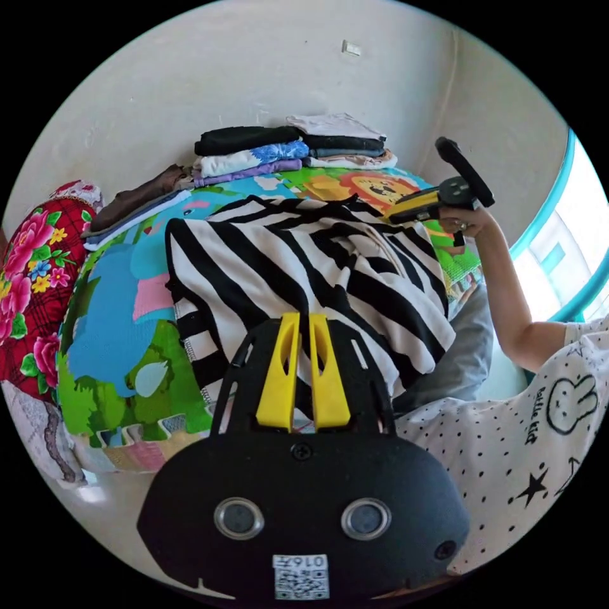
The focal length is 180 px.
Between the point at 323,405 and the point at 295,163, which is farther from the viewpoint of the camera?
the point at 295,163

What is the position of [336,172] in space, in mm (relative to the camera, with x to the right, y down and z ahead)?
(136, -633, 673)

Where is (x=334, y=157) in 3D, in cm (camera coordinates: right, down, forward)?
(13.6, -75.4, 68.5)

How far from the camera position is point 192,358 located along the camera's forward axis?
247 millimetres

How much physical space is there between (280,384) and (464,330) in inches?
24.50

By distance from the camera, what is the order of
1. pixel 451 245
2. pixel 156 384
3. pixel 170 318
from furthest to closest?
pixel 451 245
pixel 170 318
pixel 156 384

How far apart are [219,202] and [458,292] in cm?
76.4

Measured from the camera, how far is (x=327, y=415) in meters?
0.062

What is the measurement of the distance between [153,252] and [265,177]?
1.714ft

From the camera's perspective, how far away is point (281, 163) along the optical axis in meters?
0.606

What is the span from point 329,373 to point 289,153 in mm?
836

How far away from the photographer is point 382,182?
65.8cm

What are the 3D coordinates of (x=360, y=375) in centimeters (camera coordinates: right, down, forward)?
(2.5, 3.0, 7.7)

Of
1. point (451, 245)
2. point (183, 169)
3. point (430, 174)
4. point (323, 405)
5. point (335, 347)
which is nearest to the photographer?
point (323, 405)

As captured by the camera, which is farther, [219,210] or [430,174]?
[430,174]

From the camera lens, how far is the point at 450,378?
0.422 m

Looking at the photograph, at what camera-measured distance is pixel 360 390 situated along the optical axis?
0.070 meters

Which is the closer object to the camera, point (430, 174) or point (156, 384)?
point (156, 384)

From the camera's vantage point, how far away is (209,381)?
235 mm

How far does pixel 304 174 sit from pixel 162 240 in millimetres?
614

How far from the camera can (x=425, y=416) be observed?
1.075 feet

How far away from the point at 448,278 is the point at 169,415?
646 millimetres

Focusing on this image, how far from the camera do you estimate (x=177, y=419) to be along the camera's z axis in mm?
205
